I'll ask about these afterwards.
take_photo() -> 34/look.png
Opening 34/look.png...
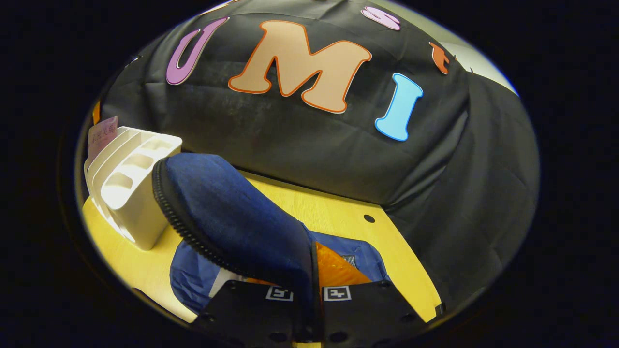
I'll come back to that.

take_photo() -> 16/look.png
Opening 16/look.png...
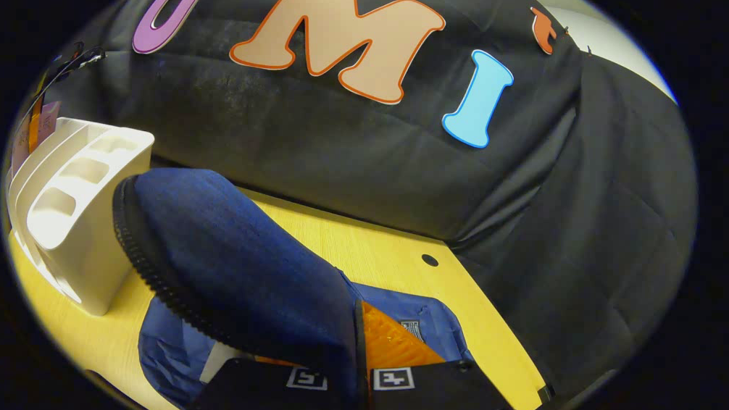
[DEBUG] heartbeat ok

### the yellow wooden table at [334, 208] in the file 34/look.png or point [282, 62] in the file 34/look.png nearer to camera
That would be point [282, 62] in the file 34/look.png.

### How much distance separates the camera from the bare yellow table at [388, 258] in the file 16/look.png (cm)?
About 51.7 centimeters from the camera.

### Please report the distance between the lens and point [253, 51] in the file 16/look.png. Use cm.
Looks like 28.8 centimeters.

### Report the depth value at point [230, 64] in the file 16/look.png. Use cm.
29.8 centimeters or so.

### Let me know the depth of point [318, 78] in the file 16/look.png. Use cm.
Somewhere near 36.5 centimeters.

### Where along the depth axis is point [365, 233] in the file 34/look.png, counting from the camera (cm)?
That's 46.1 centimeters.

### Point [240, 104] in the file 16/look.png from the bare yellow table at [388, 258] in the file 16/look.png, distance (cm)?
Close to 48.6 centimeters.

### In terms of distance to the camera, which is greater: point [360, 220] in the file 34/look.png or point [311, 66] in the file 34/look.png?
Point [360, 220] in the file 34/look.png is the farther one.

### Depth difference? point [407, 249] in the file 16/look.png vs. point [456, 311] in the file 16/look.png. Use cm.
Estimated 17.6 centimeters.

